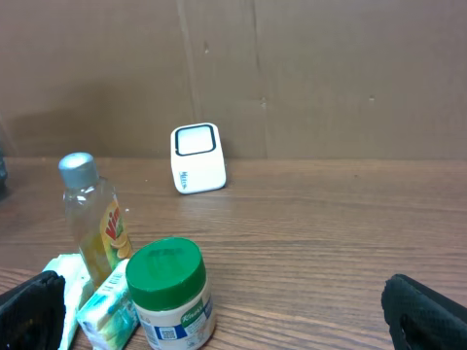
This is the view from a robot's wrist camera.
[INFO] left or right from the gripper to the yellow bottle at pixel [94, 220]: left
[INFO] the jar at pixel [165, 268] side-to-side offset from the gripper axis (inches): 2.3 left
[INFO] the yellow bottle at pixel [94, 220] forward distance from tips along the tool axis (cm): 18.8
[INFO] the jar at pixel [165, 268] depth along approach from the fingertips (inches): 5.3
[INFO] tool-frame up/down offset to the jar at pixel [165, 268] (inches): 4.3 down
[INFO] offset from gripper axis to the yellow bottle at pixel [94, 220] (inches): 5.4 left, 3.9 down
